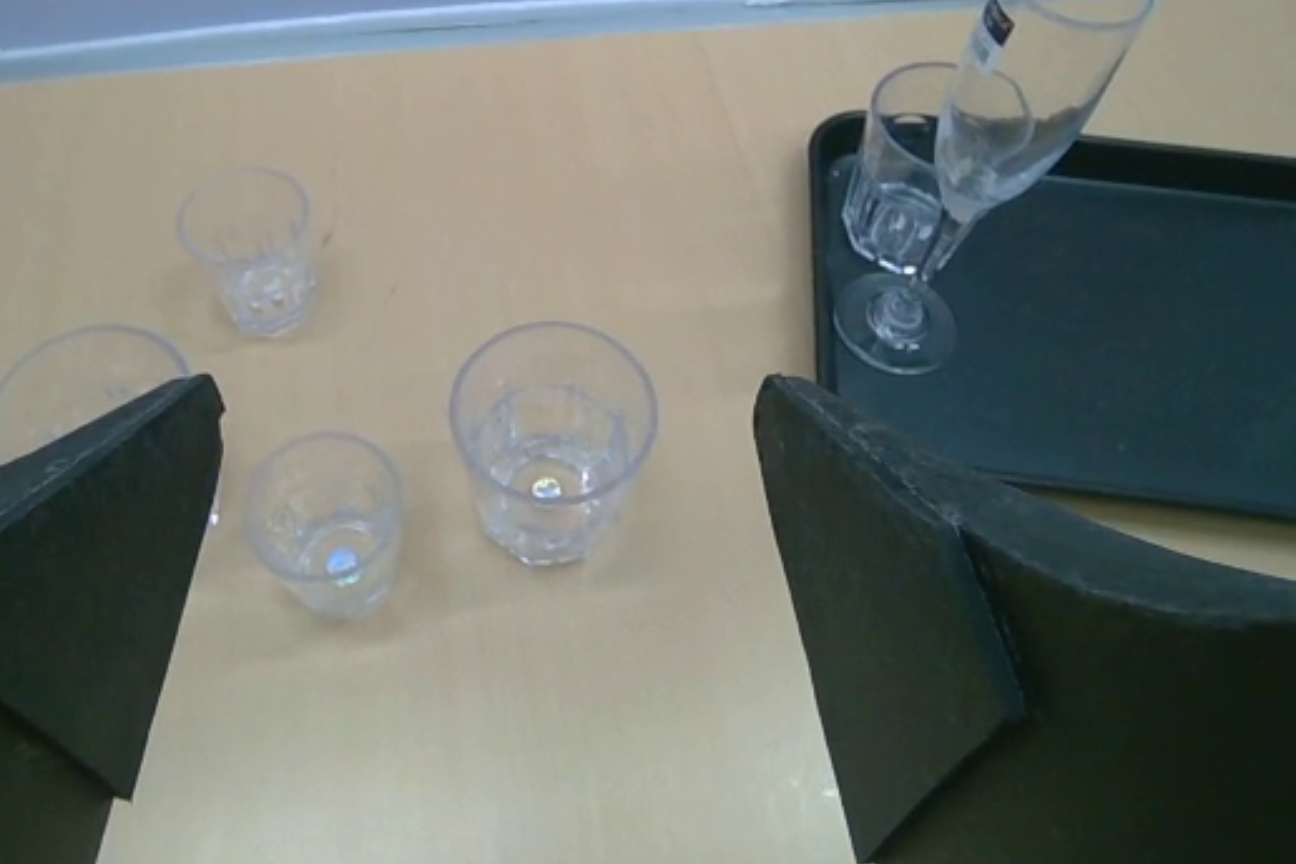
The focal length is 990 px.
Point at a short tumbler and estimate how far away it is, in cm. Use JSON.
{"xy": [556, 413], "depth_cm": 46.6}
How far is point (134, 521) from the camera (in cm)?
11.8
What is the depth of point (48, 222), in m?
0.565
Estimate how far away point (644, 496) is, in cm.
46.9
